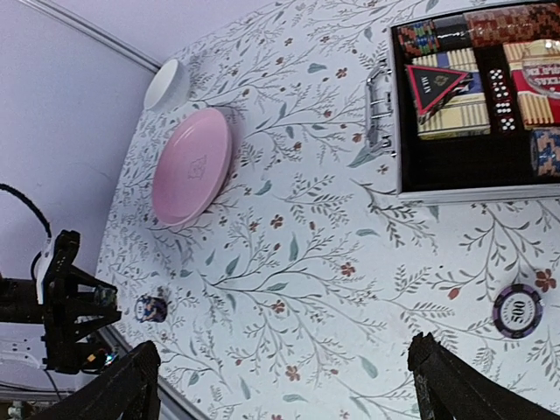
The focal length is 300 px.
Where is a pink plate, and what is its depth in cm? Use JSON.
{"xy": [193, 165], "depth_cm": 47.1}
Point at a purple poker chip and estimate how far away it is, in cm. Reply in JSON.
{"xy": [518, 305], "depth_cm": 15.6}
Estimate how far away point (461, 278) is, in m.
0.208
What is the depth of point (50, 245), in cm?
24.8
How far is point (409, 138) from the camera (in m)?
0.238
